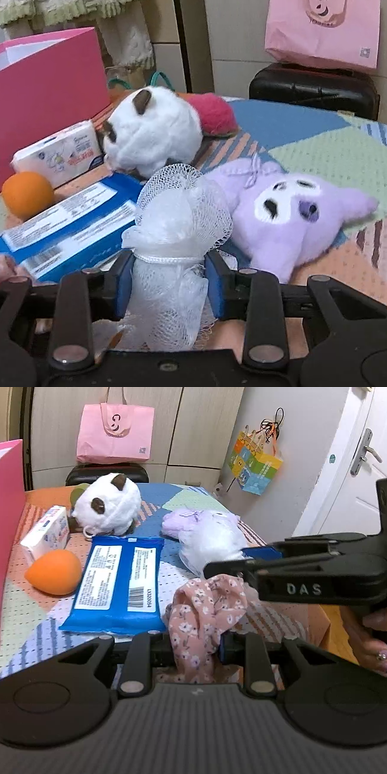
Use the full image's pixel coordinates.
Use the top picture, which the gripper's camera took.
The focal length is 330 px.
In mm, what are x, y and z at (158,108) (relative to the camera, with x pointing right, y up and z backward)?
(-26, 65, -248)

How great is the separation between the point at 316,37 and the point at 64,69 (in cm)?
69.2

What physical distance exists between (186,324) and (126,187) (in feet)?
0.492

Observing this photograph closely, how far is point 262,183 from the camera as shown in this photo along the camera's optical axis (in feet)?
0.659

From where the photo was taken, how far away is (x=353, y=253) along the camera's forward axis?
194 millimetres

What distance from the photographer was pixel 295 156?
0.288m

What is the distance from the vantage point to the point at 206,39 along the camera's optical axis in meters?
1.180

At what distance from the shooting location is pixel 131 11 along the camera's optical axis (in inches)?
44.29

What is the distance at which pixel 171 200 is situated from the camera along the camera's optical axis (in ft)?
0.462

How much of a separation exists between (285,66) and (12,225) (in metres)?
0.859

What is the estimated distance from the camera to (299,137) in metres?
0.316

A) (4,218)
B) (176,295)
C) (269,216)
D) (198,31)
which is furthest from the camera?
(198,31)

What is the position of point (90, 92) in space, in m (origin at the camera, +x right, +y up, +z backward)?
(-0.129, 0.127, -0.389)

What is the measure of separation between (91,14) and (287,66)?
0.670 metres

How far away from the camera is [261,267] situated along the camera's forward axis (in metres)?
0.160

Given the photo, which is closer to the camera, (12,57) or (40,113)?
(40,113)

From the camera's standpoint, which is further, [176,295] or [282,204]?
[282,204]

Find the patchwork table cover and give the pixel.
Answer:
(341, 160)

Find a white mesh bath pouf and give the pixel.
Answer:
(181, 212)
